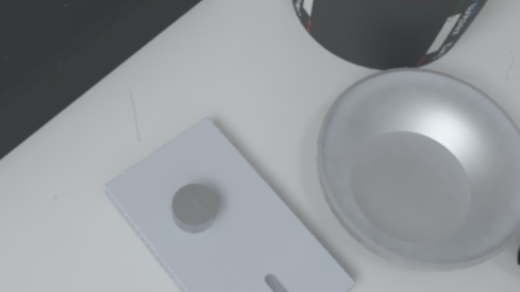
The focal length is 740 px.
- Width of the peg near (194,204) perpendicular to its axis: 2 centimeters
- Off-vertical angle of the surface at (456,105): 32°
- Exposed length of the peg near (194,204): 1 centimeter
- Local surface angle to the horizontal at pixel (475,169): 34°
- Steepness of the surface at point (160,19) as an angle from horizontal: 90°
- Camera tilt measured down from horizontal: 62°
